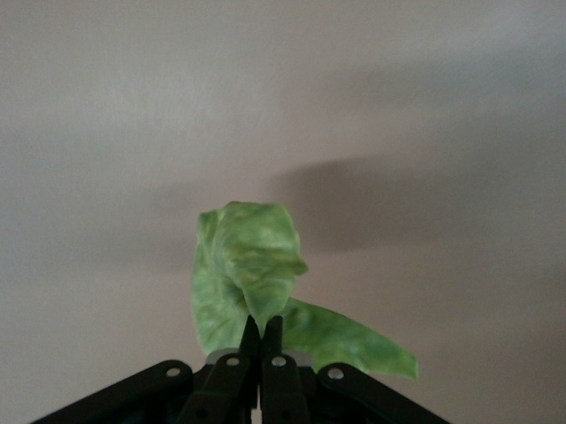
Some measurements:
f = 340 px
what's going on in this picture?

a black gripper is pinching something green and leaf-like, with a plain pale surface behind it.

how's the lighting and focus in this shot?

it's kind of dim and a bit soft, with blurry shadows on the background.

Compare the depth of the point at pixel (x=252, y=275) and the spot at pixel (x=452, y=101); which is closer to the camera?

point at pixel (x=252, y=275)

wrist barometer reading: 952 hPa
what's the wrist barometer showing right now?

it's reading 952 hPa.

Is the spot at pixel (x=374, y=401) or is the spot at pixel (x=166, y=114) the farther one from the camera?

spot at pixel (x=166, y=114)

